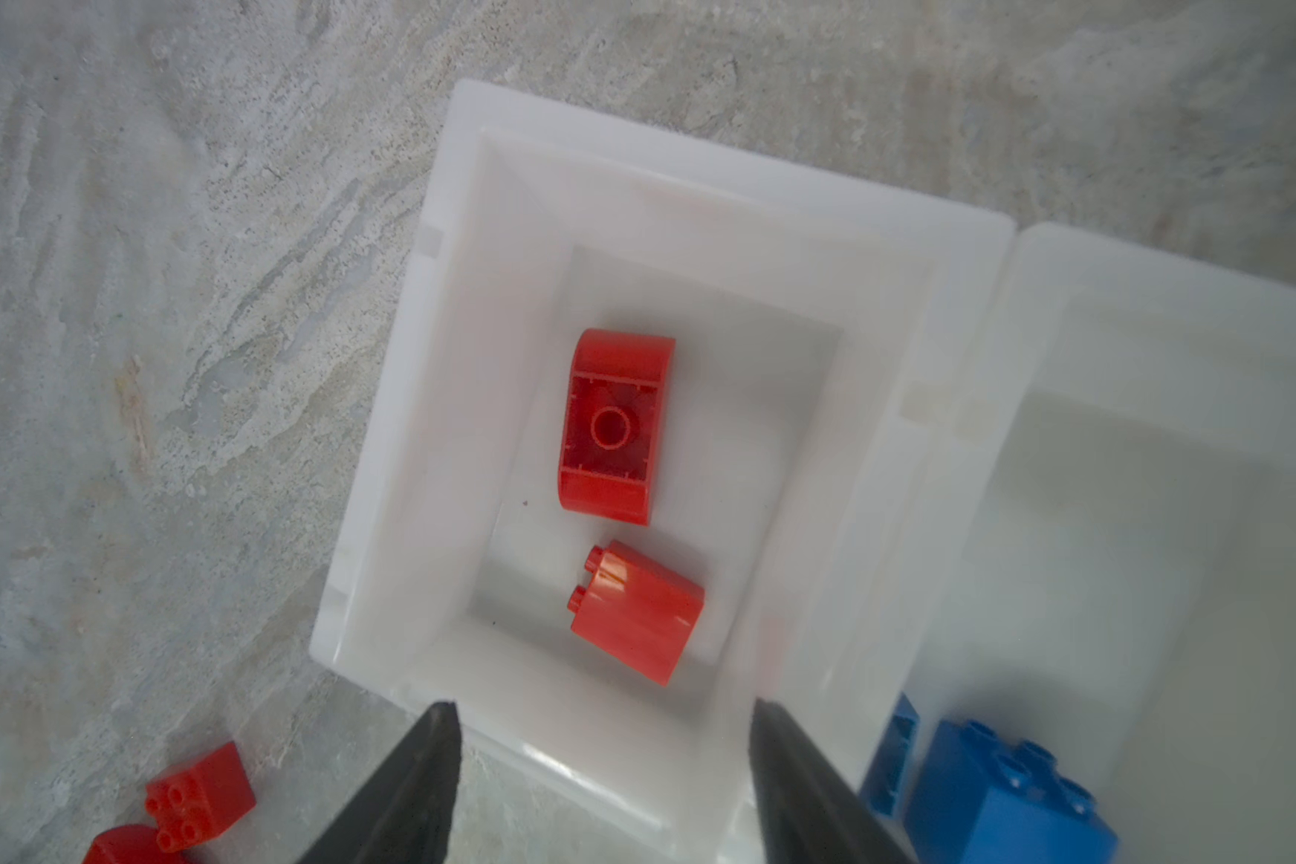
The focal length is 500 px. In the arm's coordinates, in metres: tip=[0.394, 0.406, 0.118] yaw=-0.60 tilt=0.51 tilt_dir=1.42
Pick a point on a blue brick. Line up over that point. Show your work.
Blue brick: pixel (1006, 827)
Going straight down, the gripper lands at: (657, 601)
Gap right in the picture ≈ 0.097 m
Gap up in the picture ≈ -0.048 m
Picture right, in the arm's axes = (cos(yaw), sin(yaw)) = (cos(-0.60), sin(-0.60)) = (0.825, -0.565)
Picture up, in the arm's axes = (-sin(yaw), cos(yaw)) = (0.565, 0.825)
Move = gap right · picture right + gap up · picture up = 0.097 · (0.825, -0.565) + (-0.048) · (0.565, 0.825) = (0.053, -0.094) m
Goal = tip + move = (0.394, 0.406) + (0.053, -0.094) = (0.447, 0.312) m
Length of the move = √(0.053² + (-0.094)²) = 0.108 m
Lined up already (within 0.02 m)? 0.108 ≥ 0.02, so no
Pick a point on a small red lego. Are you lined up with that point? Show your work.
Small red lego: pixel (198, 796)
Going straight down, the gripper lands at: (657, 601)
Gap right in the picture ≈ -0.212 m
Gap up in the picture ≈ -0.100 m
Picture right, in the arm's axes = (cos(yaw), sin(yaw)) = (cos(-0.60), sin(-0.60)) = (0.825, -0.565)
Picture up, in the arm's axes = (-sin(yaw), cos(yaw)) = (0.565, 0.825)
Move = gap right · picture right + gap up · picture up = -0.212 · (0.825, -0.565) + (-0.100) · (0.565, 0.825) = (-0.231, 0.037) m
Goal = tip + move = (0.394, 0.406) + (-0.231, 0.037) = (0.163, 0.443) m
Length of the move = √((-0.231)² + 0.037²) = 0.234 m
Lined up (within 0.02 m)? 0.234 ≥ 0.02, so no
